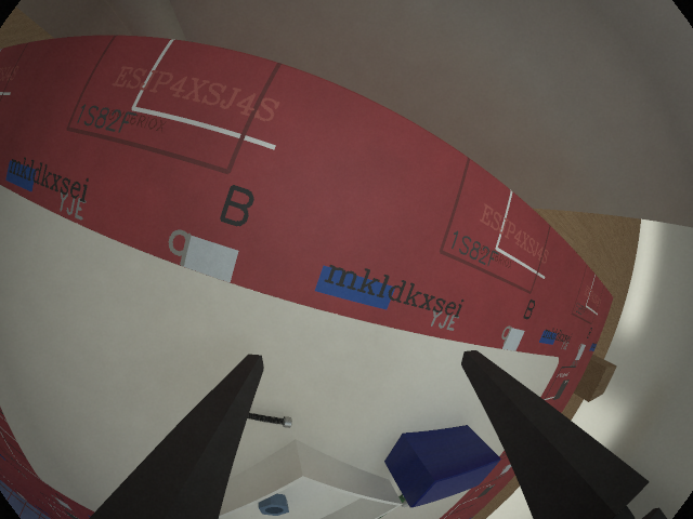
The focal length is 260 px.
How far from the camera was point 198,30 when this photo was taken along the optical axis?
260mm

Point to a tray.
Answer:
(308, 494)

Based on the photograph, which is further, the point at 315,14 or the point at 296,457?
the point at 315,14

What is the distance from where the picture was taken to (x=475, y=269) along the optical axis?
6.68 inches

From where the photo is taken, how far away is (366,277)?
0.480 feet

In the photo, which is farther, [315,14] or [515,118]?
[515,118]

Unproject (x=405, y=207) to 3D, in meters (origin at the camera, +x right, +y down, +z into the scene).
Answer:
(0.034, -0.030, 0.145)

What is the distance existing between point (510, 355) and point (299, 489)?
23.4 centimetres

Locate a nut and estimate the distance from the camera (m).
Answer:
[274,502], 0.148 m

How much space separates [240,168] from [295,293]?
71 millimetres

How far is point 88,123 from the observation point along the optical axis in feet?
0.267

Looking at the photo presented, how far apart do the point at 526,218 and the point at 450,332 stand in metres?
0.115

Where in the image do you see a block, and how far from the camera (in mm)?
(439, 463), 148 mm

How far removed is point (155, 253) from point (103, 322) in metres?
0.063

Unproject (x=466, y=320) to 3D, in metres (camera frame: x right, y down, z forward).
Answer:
(0.089, 0.046, 0.176)

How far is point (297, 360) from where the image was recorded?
5.65 inches

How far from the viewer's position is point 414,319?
16.2 centimetres

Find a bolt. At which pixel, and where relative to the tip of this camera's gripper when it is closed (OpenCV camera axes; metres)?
(272, 418), offset (-0.056, 0.060, 0.040)

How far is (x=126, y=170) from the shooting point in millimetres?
97

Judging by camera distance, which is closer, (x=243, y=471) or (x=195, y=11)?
(x=243, y=471)

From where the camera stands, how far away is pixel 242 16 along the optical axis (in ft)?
0.754
